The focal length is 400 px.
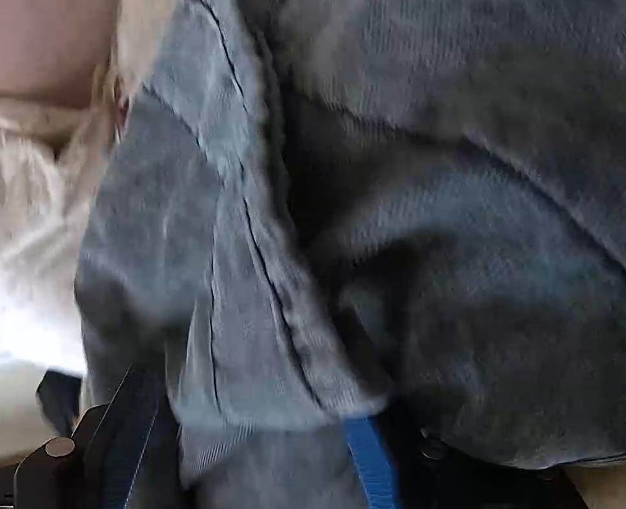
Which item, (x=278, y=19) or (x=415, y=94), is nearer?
(x=415, y=94)

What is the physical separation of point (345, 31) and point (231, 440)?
133mm

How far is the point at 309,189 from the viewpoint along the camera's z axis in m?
0.103

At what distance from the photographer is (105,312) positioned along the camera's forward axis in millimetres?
166

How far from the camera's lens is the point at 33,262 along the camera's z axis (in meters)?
0.334

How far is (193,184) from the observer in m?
0.137

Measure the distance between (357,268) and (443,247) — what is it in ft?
0.072

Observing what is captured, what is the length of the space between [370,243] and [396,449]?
0.045 meters

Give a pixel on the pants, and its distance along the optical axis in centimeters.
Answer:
(472, 171), 7.1 centimeters

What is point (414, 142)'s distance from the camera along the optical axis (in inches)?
3.19

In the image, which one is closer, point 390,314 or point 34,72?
point 390,314

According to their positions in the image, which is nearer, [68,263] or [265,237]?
[265,237]

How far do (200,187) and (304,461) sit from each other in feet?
0.323

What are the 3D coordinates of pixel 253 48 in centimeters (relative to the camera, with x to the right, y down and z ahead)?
(-1.4, -5.4, 9.4)

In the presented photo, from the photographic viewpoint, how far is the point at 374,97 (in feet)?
0.280

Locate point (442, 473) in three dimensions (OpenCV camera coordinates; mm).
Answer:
(28, 43, 68)

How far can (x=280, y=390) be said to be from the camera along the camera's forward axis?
0.300 ft

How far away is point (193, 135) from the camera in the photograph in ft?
0.433
